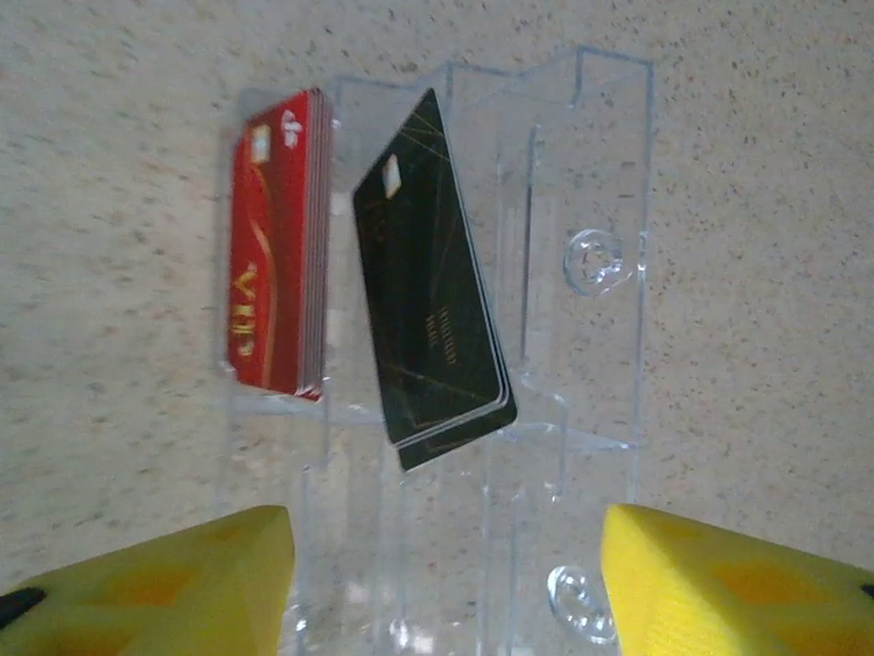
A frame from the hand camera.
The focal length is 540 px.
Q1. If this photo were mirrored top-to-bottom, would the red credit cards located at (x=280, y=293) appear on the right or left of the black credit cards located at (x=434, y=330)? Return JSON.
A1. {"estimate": "left"}

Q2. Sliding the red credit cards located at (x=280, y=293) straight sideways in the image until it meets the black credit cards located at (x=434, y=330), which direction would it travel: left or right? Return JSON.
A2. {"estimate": "right"}

